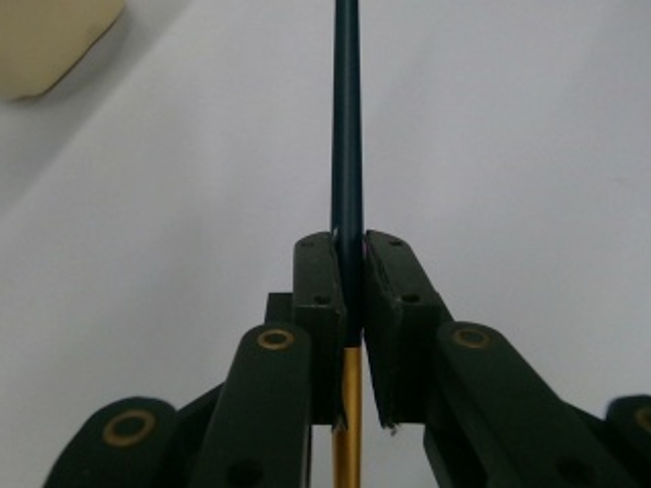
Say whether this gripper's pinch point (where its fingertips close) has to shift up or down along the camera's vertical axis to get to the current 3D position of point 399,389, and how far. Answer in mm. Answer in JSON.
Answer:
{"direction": "down", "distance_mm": 19}

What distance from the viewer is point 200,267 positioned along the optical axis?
0.585 feet

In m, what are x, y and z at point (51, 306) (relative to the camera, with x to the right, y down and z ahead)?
(-0.110, 0.025, 0.171)

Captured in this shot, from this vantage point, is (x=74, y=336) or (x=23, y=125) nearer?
(x=74, y=336)

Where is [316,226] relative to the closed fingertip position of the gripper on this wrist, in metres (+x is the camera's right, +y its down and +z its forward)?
(-0.008, -0.015, 0.071)

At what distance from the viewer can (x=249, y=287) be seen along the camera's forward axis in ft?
0.58

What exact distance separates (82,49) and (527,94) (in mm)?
205

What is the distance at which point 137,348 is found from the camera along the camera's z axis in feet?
0.55

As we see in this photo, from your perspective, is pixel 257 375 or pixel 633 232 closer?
pixel 257 375

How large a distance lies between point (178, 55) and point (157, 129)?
3.9 cm

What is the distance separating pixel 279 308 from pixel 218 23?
0.568 feet

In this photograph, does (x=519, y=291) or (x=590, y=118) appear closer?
(x=519, y=291)

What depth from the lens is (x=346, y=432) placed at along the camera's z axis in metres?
0.09

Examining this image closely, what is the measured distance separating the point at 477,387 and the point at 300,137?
0.15m

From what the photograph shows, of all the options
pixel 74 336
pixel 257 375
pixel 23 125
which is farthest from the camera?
pixel 23 125

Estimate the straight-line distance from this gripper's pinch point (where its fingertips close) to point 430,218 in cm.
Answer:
8.6

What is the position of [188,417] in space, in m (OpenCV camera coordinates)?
(-0.020, 0.026, 0.064)

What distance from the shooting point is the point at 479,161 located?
196 mm

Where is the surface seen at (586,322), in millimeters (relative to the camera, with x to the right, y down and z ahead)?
(104, 31, 180)

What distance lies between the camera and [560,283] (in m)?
0.18

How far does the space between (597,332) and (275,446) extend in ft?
0.56

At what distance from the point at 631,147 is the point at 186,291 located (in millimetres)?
203

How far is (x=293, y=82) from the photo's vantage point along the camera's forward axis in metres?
0.20

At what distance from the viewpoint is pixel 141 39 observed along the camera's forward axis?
0.20m

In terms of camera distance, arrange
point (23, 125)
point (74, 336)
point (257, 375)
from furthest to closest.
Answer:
point (23, 125) > point (74, 336) > point (257, 375)

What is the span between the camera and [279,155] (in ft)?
0.63

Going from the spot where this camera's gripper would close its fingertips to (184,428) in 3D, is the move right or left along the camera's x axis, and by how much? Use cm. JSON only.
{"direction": "left", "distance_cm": 2.4}
